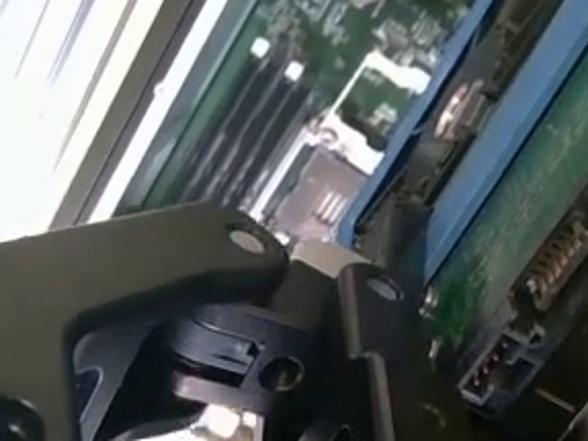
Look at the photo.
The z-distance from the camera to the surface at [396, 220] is 6.1 in.
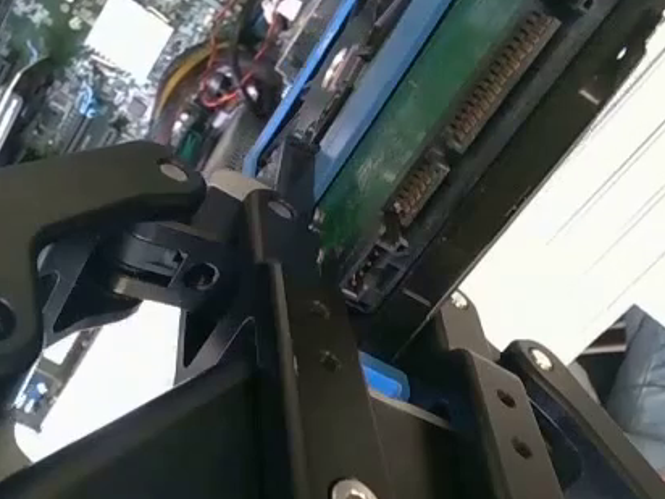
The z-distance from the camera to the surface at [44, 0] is 16.5 in.
